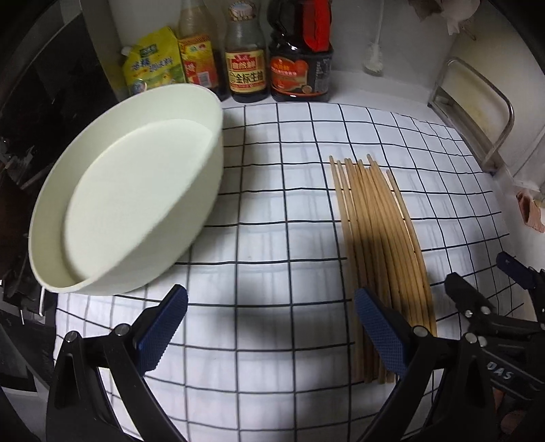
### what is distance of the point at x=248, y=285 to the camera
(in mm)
175 mm

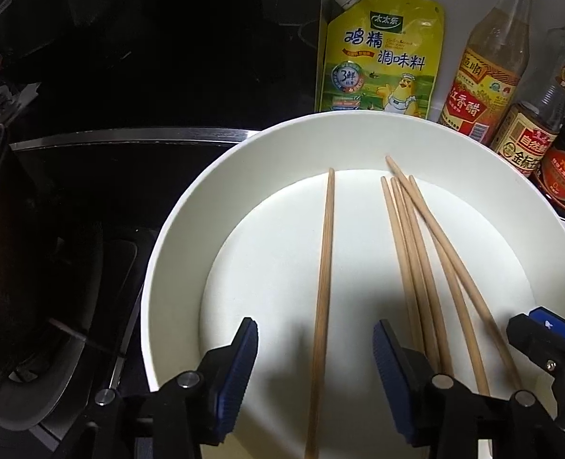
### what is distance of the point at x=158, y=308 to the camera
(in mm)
137 mm

